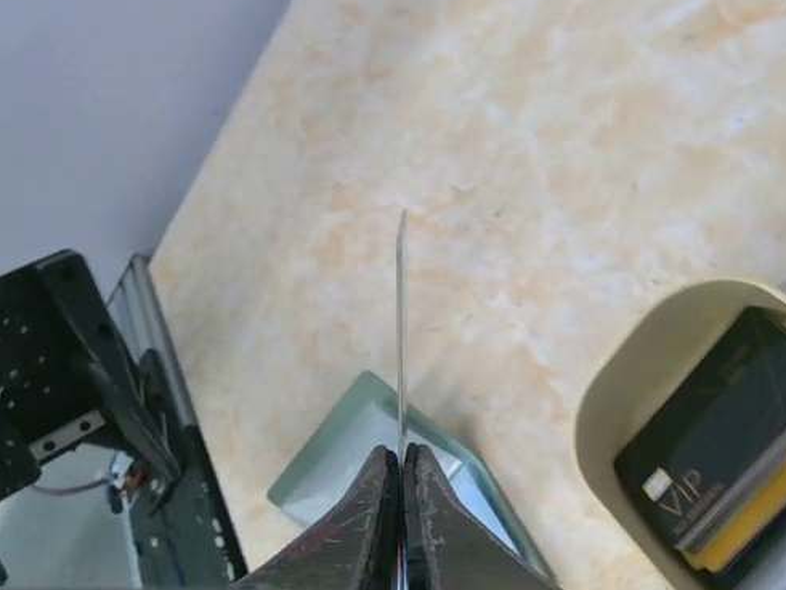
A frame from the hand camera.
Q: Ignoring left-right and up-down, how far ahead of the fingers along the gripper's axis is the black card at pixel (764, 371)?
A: Approx. 7.8 centimeters.
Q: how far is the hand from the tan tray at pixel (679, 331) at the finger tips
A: Approx. 16.9 centimeters.
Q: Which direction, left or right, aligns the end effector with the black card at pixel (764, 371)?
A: Right.
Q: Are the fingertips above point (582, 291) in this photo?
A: No.
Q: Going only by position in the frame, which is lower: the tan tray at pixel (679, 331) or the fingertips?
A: The fingertips.
